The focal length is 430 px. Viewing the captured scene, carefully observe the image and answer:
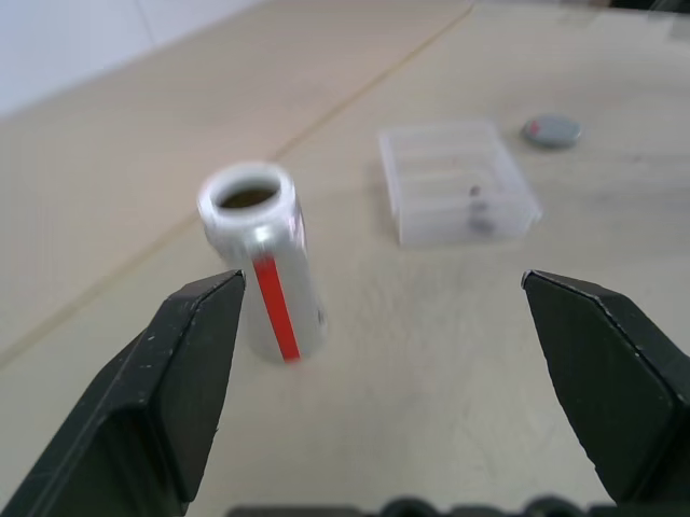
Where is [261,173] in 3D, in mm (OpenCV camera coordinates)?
(-40, -40, 199)

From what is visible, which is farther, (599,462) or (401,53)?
(401,53)

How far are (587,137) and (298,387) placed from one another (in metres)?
0.333

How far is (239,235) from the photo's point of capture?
0.586 ft

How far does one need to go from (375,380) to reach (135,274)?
18.9 centimetres

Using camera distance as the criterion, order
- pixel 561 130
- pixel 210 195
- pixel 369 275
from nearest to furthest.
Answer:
pixel 210 195, pixel 369 275, pixel 561 130

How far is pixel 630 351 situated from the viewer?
6.6cm

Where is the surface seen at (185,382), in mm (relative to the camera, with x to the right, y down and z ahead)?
(-25, 20, 67)

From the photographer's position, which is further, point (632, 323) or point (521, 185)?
point (521, 185)

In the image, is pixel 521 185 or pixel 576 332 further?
pixel 521 185

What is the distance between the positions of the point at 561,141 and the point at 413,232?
176 millimetres

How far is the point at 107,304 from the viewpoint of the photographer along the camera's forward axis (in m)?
0.282

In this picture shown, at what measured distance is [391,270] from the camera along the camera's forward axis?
0.931 ft

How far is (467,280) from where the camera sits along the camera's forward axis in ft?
0.896

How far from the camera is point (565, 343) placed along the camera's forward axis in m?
0.085

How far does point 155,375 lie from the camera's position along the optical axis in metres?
0.061

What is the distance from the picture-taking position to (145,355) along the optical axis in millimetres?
64

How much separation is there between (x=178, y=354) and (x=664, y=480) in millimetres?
76

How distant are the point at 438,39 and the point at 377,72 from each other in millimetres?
141

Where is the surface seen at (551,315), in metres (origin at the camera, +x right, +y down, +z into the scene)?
(0.044, 0.012, 0.091)

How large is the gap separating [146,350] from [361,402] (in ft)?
0.562

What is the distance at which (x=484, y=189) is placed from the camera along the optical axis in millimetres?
330

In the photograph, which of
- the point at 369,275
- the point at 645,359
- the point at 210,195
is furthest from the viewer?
the point at 369,275
